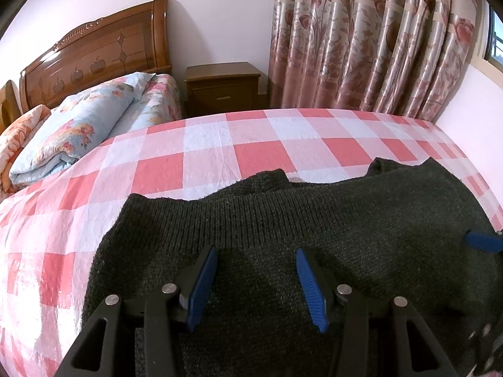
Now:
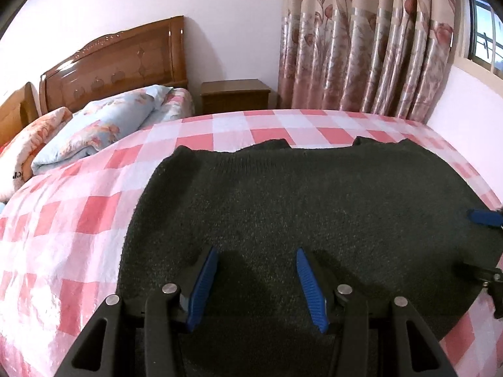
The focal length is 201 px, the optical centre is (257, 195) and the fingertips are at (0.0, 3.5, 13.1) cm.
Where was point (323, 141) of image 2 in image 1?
[332, 162]
